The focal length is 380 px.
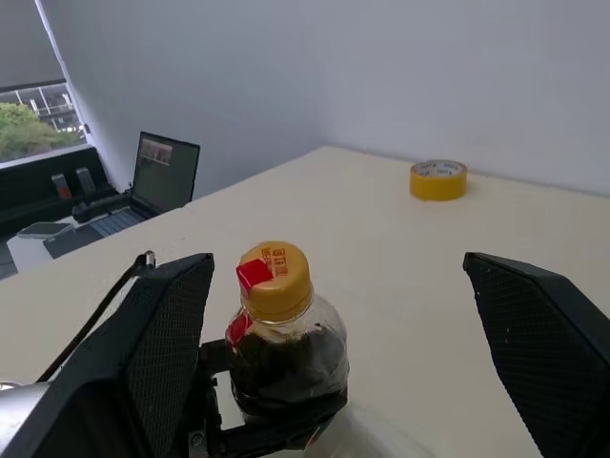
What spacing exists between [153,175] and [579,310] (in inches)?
41.07

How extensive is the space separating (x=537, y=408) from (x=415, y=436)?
0.24 metres

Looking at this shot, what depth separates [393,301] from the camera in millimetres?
406

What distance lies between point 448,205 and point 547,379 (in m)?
0.55

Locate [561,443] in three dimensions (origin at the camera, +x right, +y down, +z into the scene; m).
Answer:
(0.046, 0.038, 0.066)

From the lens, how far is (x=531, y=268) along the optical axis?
82 millimetres

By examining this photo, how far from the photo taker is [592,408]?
0.06 m

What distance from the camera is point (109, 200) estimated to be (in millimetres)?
1044

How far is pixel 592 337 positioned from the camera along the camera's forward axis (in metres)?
0.06

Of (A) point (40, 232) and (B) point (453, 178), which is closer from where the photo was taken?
(B) point (453, 178)

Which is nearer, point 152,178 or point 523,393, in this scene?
point 523,393

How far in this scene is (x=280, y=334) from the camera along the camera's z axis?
0.17m

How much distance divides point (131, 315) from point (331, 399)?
0.15m

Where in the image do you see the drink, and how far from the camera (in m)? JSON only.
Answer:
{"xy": [287, 366], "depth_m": 0.175}

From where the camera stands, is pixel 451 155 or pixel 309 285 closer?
pixel 309 285

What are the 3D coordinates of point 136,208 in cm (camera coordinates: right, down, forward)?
(-45.4, -6.1, 102.8)

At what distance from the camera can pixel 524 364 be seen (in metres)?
0.08

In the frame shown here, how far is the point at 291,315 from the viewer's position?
6.37 inches

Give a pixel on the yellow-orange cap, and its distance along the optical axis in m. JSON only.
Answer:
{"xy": [274, 277], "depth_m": 0.154}
